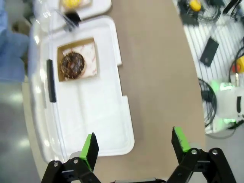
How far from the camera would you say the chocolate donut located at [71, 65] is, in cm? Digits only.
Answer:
42.8
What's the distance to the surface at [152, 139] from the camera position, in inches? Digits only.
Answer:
16.7
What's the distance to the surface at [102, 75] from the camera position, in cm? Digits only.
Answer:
44.2
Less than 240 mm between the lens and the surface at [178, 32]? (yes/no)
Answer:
no
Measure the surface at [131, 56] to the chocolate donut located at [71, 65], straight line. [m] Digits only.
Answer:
0.201
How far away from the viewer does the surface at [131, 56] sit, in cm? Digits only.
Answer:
44.2
